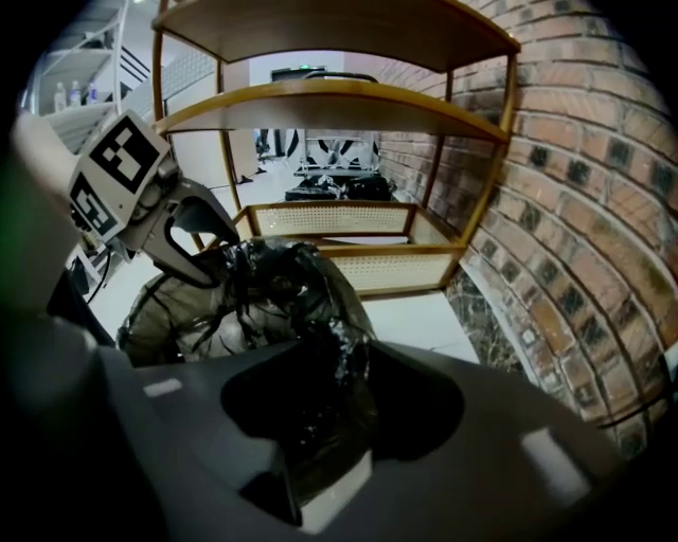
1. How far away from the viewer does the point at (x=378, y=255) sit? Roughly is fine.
34 cm
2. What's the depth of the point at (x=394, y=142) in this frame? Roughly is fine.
79 cm
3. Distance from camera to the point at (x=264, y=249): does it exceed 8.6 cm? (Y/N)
Y
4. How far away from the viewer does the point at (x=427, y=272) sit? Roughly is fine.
39 cm
